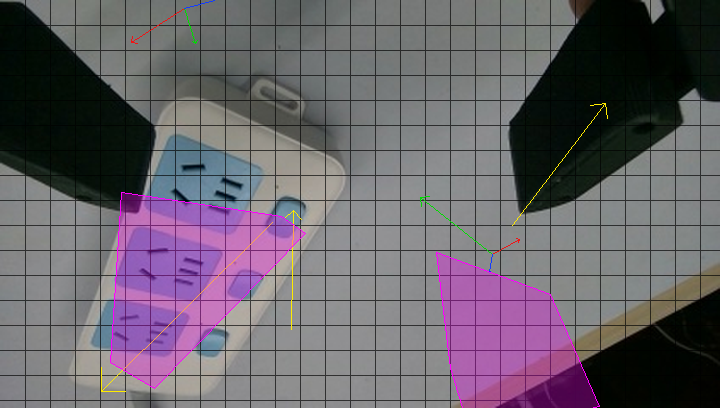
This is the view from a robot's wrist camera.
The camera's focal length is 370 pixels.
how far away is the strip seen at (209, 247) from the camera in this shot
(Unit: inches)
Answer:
6.0 in
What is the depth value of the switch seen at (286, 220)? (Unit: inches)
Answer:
5.9 in
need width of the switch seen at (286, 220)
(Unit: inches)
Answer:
0.5 in
